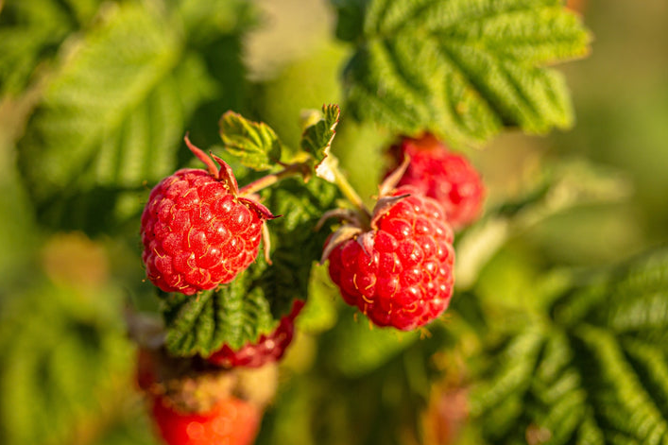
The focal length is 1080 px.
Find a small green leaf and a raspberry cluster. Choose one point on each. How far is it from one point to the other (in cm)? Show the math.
Small green leaf: pixel (258, 281), depth ≈ 17.1 cm
Raspberry cluster: pixel (358, 264), depth ≈ 16.3 cm
Gap across the image ≈ 1.6 cm
Depth gap = 17.1 - 16.3 = 0.8 cm
Total distance = √(gap across the image² + depth gap²) = √(1.6² + 0.8²) = 1.8 cm
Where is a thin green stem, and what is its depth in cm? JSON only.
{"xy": [351, 193], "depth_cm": 17.1}
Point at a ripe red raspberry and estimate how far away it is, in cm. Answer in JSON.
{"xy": [199, 229], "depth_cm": 16.0}
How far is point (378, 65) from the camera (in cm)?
20.1
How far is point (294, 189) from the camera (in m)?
0.174
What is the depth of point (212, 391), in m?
0.209
